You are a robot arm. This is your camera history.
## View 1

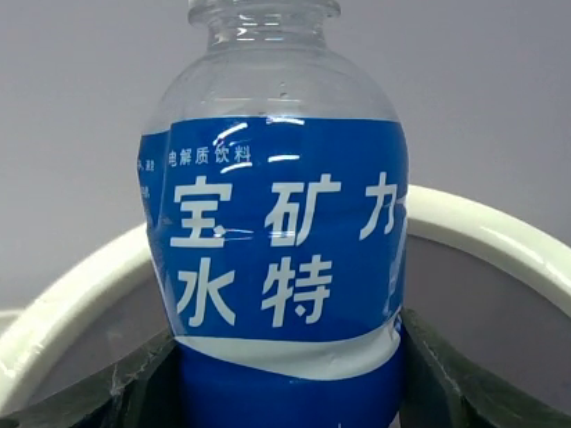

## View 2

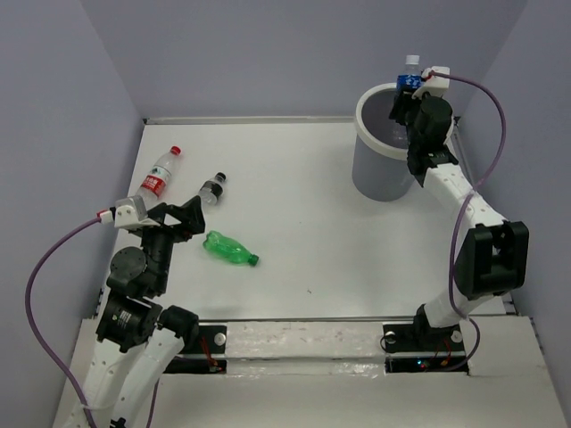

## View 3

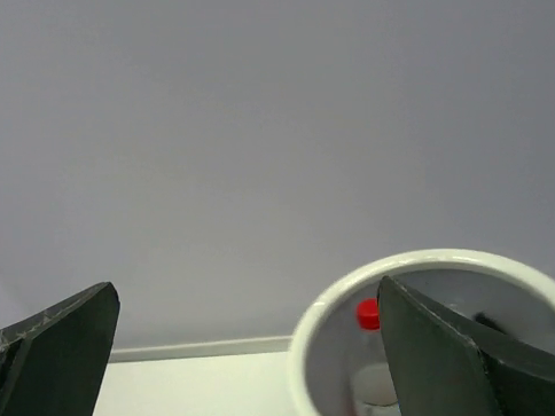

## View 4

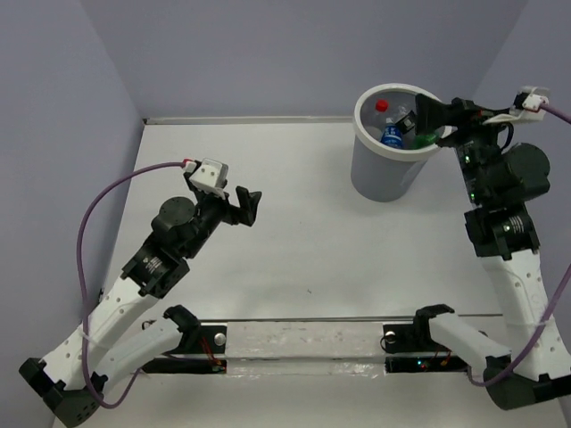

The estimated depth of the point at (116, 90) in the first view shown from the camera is 38.0 centimetres.
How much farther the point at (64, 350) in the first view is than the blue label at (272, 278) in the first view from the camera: 11.9 centimetres.
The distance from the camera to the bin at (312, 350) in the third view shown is 43.3 centimetres.
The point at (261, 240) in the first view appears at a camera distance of 8.9 centimetres.
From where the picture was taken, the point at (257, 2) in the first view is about 10.6 centimetres away.
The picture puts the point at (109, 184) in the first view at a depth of 43.6 centimetres.
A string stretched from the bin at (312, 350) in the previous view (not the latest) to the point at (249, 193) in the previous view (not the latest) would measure 30.1 centimetres.
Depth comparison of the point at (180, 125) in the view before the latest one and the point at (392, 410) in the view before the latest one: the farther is the point at (180, 125) in the view before the latest one.
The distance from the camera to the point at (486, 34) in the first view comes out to 36.6 centimetres.
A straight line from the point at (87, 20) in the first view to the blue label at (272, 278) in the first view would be 30.7 centimetres long.
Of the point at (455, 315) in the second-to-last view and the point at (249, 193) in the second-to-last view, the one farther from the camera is the point at (249, 193) in the second-to-last view.
